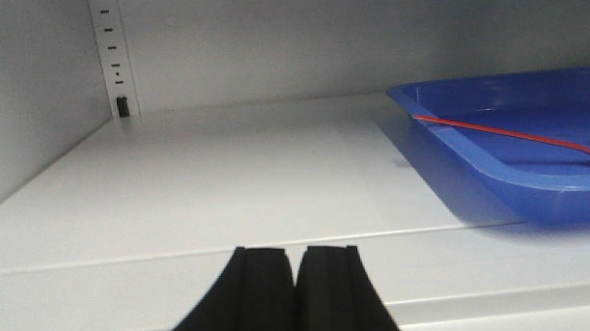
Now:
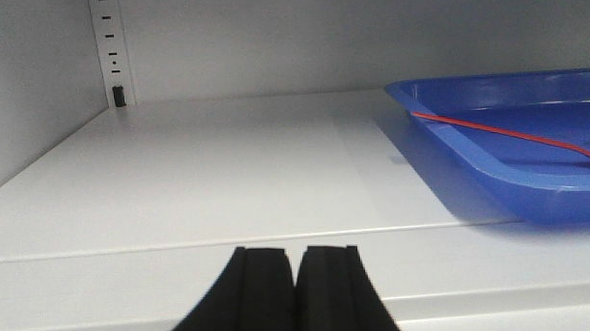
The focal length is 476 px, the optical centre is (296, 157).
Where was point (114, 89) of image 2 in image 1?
[118, 100]
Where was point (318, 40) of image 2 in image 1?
[319, 45]
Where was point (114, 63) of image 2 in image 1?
[117, 74]
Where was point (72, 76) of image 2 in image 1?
[76, 88]
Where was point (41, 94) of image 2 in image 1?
[44, 106]
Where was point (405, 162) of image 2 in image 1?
[408, 165]
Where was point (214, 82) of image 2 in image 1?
[217, 90]
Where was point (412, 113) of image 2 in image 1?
[414, 116]
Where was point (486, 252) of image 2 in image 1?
[489, 254]
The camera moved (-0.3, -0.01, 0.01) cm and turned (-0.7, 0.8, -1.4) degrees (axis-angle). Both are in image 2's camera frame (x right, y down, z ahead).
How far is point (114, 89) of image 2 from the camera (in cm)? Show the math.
In image 1: (118, 100)
Lens distortion: small
With the camera's turn undone = (118, 100) rotated by (0.7, -0.8, 1.4) degrees = (112, 89)
Disparity in x = 112 - 114 = -2 px, too small to triangulate
Estimated depth: about 55.8 cm
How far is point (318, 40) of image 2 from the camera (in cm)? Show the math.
In image 1: (319, 45)
Lens distortion: small
With the camera's turn undone = (319, 45) rotated by (0.7, -0.8, 1.4) degrees = (315, 39)
Disparity in x = 315 - 318 = -3 px, too small to triangulate
Estimated depth: about 56.2 cm
